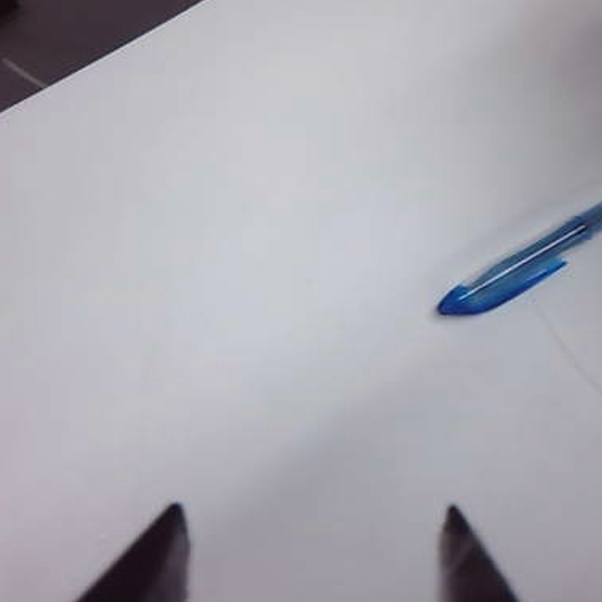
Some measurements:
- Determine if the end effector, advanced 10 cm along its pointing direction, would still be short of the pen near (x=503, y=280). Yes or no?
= Yes.
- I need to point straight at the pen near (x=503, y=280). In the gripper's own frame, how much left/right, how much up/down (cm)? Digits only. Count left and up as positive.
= [-5.4, -6.9]
